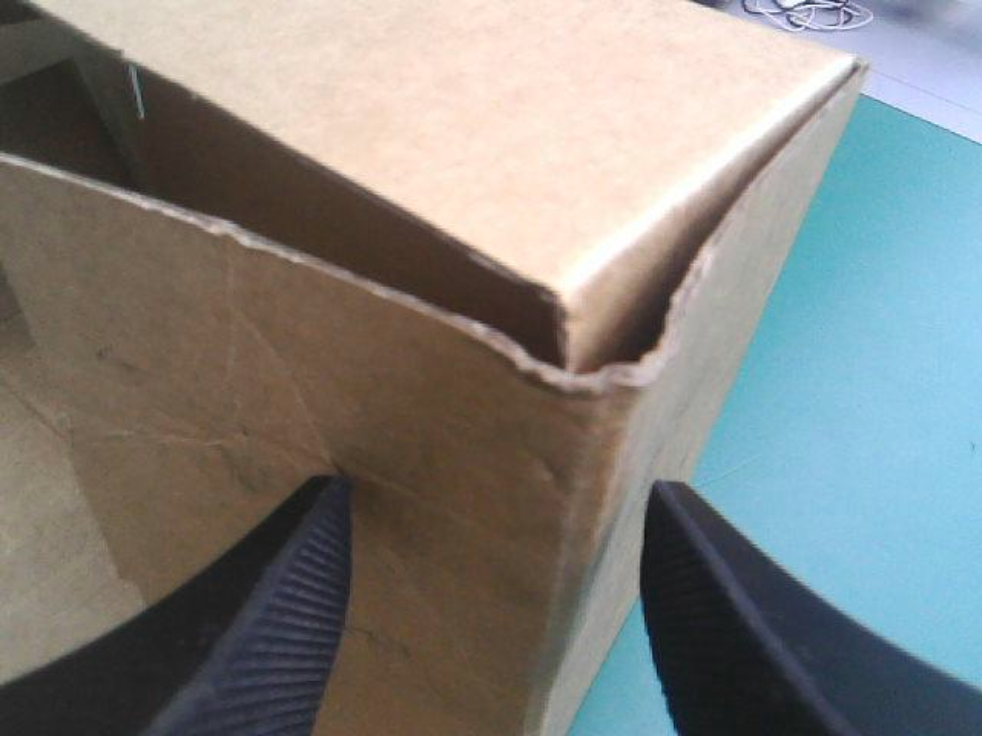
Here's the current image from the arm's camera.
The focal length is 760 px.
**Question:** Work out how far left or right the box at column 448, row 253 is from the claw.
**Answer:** 0.3 in left.

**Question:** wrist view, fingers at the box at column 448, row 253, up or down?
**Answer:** Up.

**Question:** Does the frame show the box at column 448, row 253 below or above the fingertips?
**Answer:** Above.

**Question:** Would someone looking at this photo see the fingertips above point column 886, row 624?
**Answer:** Yes.

